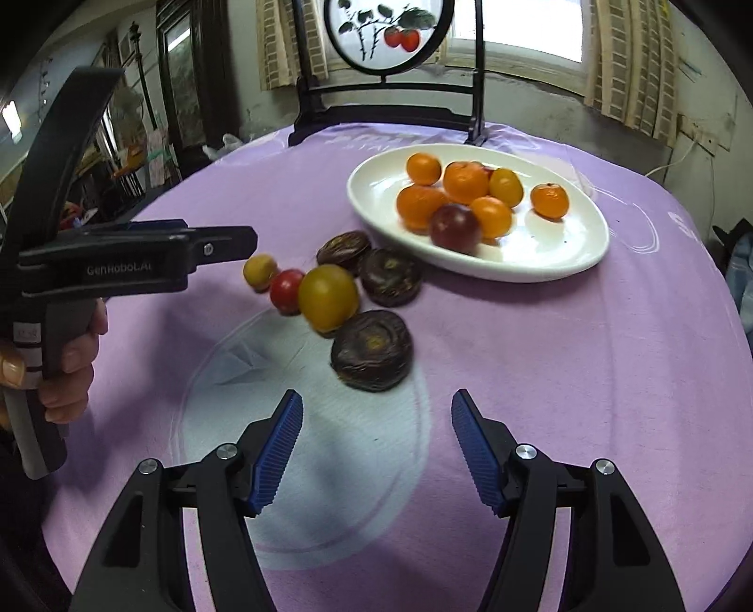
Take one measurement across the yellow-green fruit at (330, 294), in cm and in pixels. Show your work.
Actual span ≈ 3.7 cm
Opposite edges: (303, 314), (353, 278)
Span in pixels = √((353 - 303)² + (314 - 278)²) = 62 px
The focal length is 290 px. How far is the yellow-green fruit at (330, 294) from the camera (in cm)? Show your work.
Distance from the camera = focal length × actual span / span in pixels = 290 × 3.7 / 62 = 17.3 cm
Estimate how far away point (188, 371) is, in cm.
16.9
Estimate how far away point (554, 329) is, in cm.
17.2
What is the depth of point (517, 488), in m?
0.064
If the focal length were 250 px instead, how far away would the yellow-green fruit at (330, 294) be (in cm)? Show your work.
Distance from the camera = focal length × actual span / span in pixels = 250 × 3.7 / 62 = 14.9 cm
